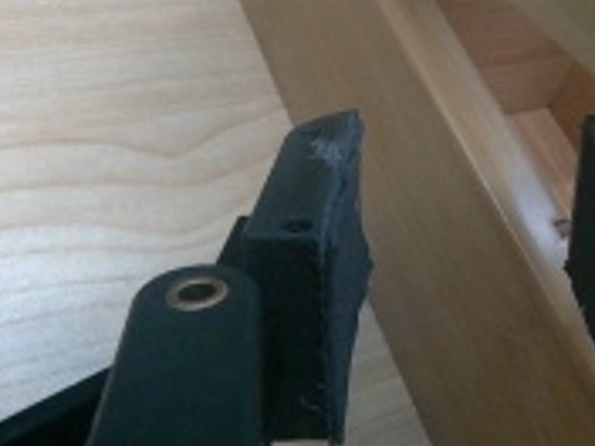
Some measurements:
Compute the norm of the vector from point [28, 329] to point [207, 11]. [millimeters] 115 millimeters.
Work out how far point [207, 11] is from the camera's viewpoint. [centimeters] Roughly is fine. 24 centimeters.
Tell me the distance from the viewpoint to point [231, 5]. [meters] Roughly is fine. 0.24 meters.
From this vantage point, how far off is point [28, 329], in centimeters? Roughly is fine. 18 centimeters.
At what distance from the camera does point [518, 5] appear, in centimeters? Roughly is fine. 11 centimeters.
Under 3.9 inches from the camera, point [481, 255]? No.
